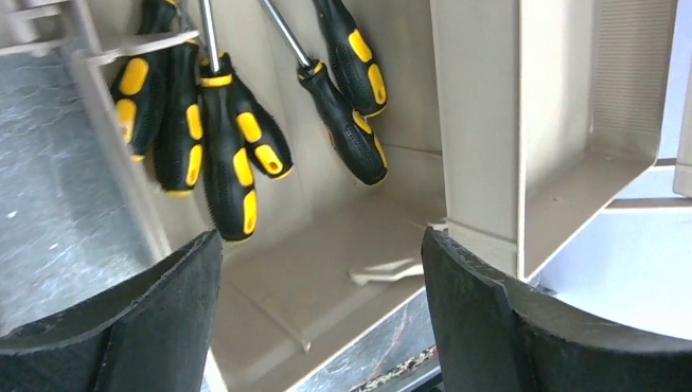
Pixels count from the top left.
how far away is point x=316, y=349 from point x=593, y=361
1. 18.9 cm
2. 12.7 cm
1

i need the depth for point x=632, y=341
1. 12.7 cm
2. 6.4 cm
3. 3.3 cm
2

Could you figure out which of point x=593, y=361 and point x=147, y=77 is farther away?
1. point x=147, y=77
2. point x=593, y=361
1

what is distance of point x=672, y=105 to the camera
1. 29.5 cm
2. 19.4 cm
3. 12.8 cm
1

